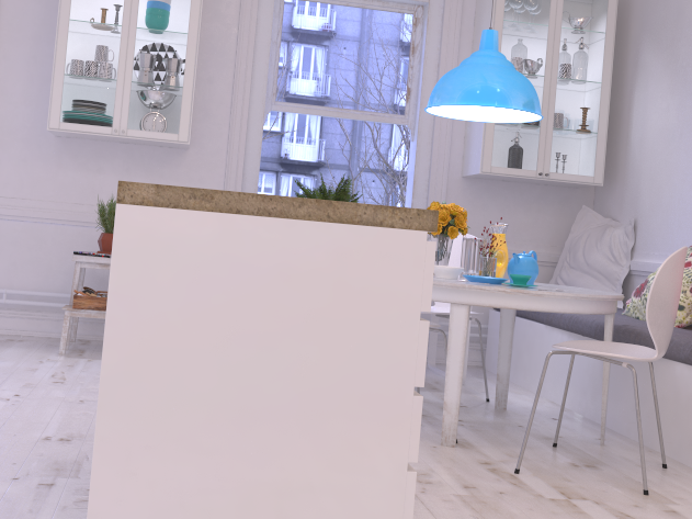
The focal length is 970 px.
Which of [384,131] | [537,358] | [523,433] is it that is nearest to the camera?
[523,433]

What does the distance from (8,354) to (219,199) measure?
357 centimetres

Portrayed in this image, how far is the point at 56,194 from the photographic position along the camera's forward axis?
5995 mm

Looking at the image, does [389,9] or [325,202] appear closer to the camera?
[325,202]

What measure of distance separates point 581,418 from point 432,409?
2.43ft

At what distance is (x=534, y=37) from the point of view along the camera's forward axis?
20.0 ft

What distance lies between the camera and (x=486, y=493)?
3.13 m

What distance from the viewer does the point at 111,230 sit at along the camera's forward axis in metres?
5.57

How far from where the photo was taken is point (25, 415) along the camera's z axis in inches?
144

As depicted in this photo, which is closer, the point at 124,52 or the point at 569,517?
the point at 569,517

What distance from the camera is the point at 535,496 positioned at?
315 centimetres

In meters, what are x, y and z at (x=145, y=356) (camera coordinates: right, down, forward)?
(-0.40, 0.19, 1.93)

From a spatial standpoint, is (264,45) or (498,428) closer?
(498,428)

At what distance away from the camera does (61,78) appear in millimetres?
5590

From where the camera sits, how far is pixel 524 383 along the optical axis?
18.3ft

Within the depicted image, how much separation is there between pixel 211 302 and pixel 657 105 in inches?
179

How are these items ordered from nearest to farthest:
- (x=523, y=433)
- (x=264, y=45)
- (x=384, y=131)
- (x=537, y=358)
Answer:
(x=523, y=433), (x=537, y=358), (x=264, y=45), (x=384, y=131)

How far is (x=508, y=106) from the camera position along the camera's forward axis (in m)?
4.38

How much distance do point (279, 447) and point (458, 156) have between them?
466 centimetres

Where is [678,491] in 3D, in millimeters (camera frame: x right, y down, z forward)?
(1143, 794, 3400)

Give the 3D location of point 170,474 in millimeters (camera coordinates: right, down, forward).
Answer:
(-347, 424, 1944)

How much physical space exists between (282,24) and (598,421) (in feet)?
10.8

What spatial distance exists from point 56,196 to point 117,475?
4.36 metres
